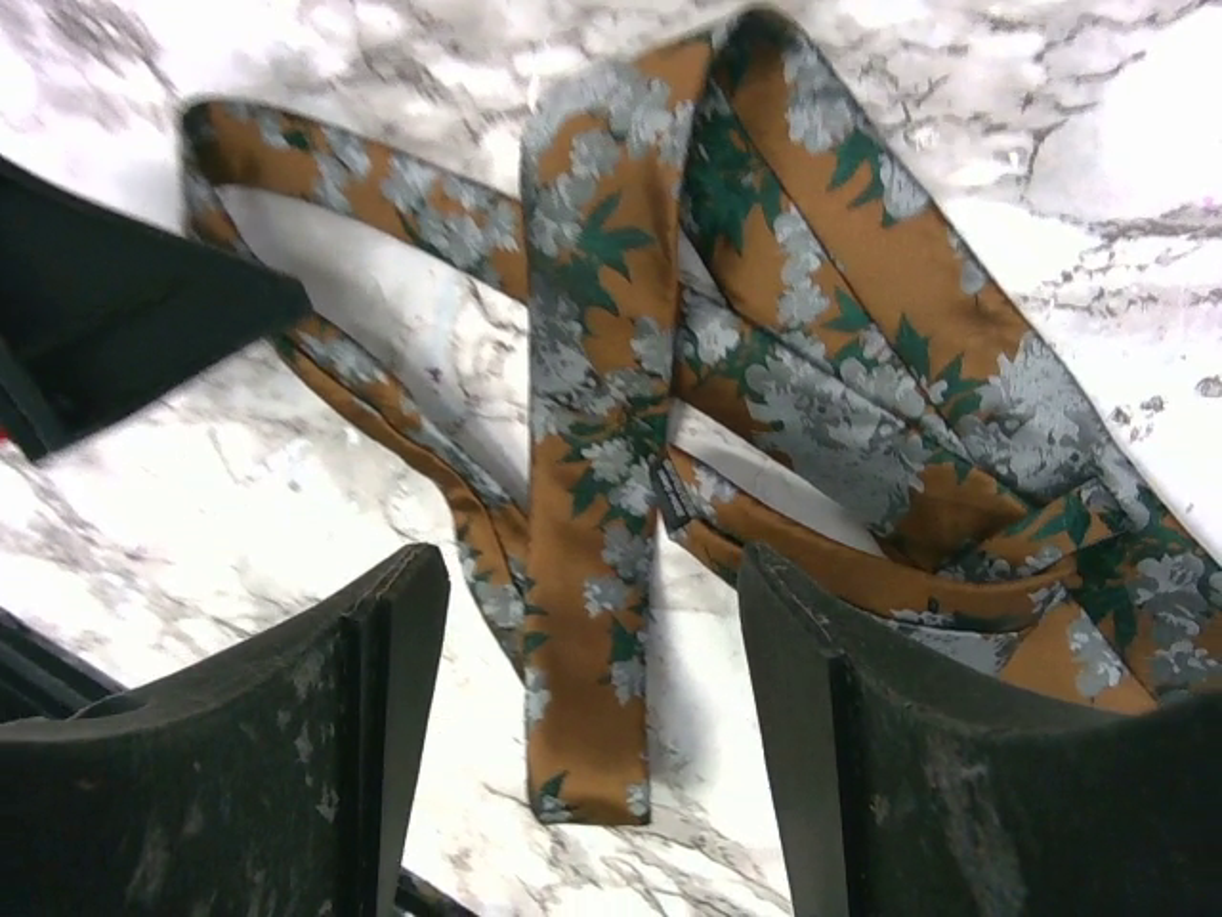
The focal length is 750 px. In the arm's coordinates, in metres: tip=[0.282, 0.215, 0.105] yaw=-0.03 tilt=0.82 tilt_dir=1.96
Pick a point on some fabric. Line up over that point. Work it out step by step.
Fabric: pixel (718, 247)
Spot straight below the gripper: (687, 505)
Offset right in the image ≈ 0.003 m
Offset up in the image ≈ 0.070 m
Image right, in the arm's axes = (cos(yaw), sin(yaw)) = (cos(-0.03), sin(-0.03)) = (1.000, -0.030)
Image up, in the arm's axes = (-sin(yaw), cos(yaw)) = (0.030, 1.000)
Move = offset right × image right + offset up × image up = 0.003 × (1.000, -0.030) + 0.070 × (0.030, 1.000) = (0.005, 0.070) m
New position = tip + move = (0.282, 0.215) + (0.005, 0.070) = (0.287, 0.285) m
Distance to move = √(0.005² + 0.070²) = 0.070 m
Lined up before moving (within 0.02 m)? 0.070 ≥ 0.02, so no
